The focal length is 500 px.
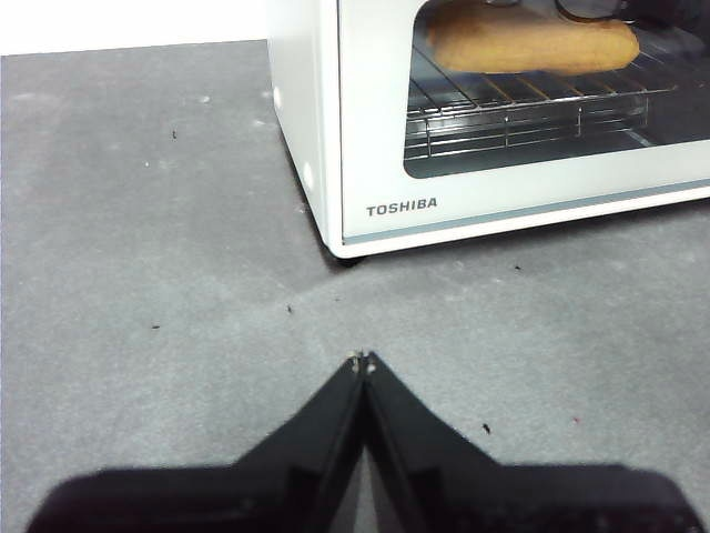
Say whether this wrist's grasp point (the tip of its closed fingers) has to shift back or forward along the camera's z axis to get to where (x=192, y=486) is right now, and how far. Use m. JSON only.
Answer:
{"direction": "back", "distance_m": 0.069}

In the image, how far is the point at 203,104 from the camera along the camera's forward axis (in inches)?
19.96

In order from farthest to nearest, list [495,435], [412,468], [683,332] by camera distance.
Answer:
1. [683,332]
2. [495,435]
3. [412,468]

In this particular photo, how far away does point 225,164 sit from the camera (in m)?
0.41

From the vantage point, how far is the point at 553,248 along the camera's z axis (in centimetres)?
33.3

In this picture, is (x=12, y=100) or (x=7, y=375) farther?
(x=12, y=100)

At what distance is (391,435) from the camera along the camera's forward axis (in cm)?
8.7

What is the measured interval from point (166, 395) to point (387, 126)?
0.17 m

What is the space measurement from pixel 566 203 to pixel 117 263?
0.28 metres

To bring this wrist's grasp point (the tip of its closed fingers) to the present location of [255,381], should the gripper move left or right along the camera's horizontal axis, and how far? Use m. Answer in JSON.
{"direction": "left", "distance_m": 0.054}

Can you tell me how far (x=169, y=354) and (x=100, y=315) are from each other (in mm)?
54

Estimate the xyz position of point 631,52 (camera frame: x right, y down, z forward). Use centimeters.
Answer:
(15.5, -12.4, 29.2)

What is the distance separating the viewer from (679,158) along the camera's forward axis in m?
0.31

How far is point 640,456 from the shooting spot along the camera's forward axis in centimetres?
22.0

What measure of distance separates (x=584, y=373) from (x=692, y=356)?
0.201 feet

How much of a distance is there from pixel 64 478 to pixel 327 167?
17.8 centimetres

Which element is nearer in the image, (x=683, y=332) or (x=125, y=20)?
(x=683, y=332)

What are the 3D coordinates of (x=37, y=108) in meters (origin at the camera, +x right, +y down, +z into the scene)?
(-0.320, -0.156, 0.495)

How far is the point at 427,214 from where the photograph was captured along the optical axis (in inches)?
11.14

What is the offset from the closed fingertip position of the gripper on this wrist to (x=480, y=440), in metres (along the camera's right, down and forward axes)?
(0.051, 0.048, 0.103)

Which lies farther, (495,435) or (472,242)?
(472,242)

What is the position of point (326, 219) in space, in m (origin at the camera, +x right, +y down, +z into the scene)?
(-0.020, -0.026, 0.270)

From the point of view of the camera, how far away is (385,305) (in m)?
0.29

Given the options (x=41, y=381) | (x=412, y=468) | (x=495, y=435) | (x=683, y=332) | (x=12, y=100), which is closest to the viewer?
(x=412, y=468)

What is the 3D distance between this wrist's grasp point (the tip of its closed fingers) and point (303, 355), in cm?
14.3

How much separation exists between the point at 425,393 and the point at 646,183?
19.7 cm

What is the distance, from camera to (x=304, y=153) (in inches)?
11.89
